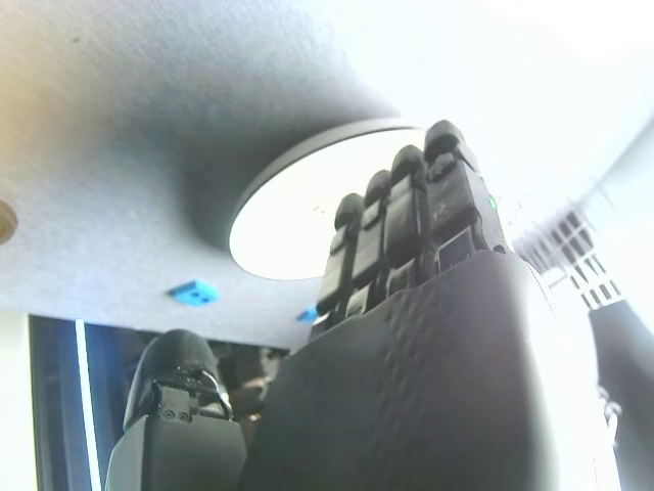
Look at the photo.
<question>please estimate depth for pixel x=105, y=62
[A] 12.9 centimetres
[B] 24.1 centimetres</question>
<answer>[A] 12.9 centimetres</answer>
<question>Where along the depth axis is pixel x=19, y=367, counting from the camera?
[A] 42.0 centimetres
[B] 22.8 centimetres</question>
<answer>[A] 42.0 centimetres</answer>
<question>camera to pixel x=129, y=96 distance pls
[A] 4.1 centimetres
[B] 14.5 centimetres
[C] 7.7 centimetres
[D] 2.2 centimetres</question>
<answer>[B] 14.5 centimetres</answer>
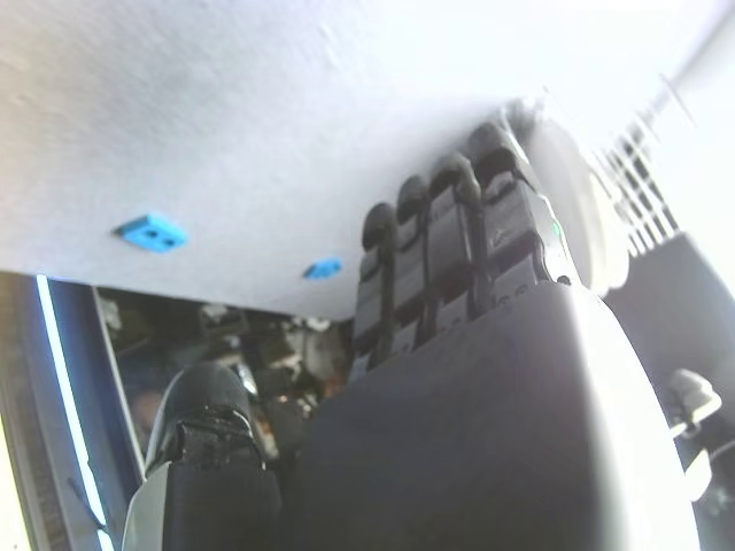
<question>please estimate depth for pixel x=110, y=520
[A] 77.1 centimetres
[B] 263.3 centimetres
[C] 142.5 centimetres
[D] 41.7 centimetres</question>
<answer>[D] 41.7 centimetres</answer>
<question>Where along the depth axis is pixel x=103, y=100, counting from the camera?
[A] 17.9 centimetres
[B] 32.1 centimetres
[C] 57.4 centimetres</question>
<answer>[A] 17.9 centimetres</answer>
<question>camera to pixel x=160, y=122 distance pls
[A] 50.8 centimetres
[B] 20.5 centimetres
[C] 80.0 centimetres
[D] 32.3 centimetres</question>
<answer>[B] 20.5 centimetres</answer>
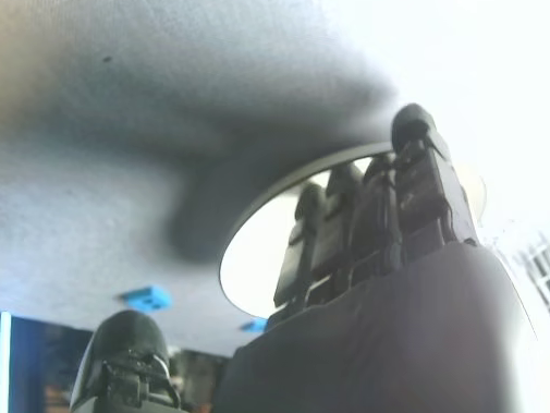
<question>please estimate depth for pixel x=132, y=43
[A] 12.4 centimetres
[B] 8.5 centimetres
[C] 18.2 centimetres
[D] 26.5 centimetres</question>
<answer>[A] 12.4 centimetres</answer>
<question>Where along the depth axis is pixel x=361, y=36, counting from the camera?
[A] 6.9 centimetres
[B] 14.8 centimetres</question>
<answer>[B] 14.8 centimetres</answer>
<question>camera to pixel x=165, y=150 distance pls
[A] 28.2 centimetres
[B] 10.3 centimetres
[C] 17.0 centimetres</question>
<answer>[C] 17.0 centimetres</answer>
